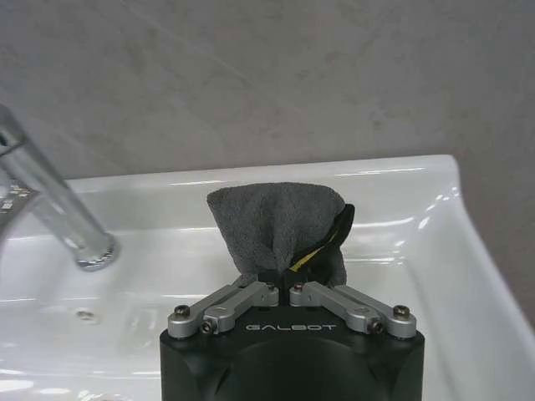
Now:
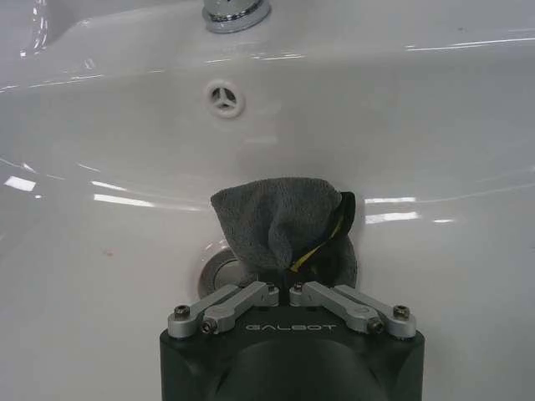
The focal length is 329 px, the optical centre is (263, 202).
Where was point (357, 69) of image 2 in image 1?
[136, 307]
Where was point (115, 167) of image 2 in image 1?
out of view
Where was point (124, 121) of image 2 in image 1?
out of view
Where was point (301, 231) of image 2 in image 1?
moved
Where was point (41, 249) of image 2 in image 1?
out of view
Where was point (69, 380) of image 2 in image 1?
out of view
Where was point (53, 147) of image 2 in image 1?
out of view
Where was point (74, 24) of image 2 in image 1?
out of view
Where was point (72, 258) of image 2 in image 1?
out of view
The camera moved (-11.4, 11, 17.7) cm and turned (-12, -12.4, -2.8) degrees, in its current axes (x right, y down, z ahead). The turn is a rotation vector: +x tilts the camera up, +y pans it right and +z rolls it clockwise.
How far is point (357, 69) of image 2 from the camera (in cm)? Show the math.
Same point in image 1: (136, 307)
Lens distortion: small
Without the rotation = (136, 307) rotated by (12, 12.4, 2.8) degrees = (213, 227)
Disparity in y = 227 - 69 = 158 px
Pixels from centre = 227 - 202 = 25 px
Depth = (focal length * move down - pixels from centre * move ahead) / disparity = (329 * 11 - 25 * 17.7) / 158 = (3619 - 442.5) / 158 = 3176.5 / 158 = 20.1 cm
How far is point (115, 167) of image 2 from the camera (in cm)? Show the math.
Same point in image 1: out of view, so can't triangulate
Estimated depth ≈ 29.1 cm
